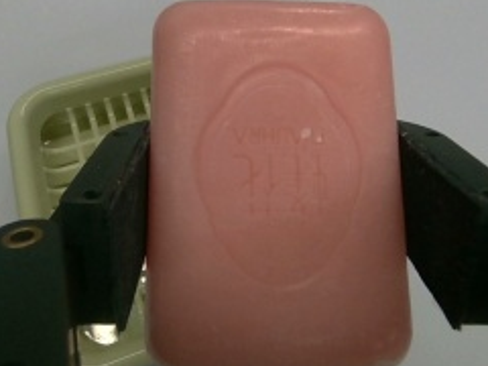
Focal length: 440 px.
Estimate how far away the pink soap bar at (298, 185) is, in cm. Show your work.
Actual size: about 4.7 cm
Endpoints: (151, 185), (399, 185)
Size in pixels = 399 - 151 = 248 px
Distance from the camera = focal length * actual size / size in pixels = 440 * 4.7 / 248 = 8.3 cm
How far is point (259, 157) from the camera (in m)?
0.080
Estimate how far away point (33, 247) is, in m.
0.063
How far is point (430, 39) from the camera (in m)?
0.255
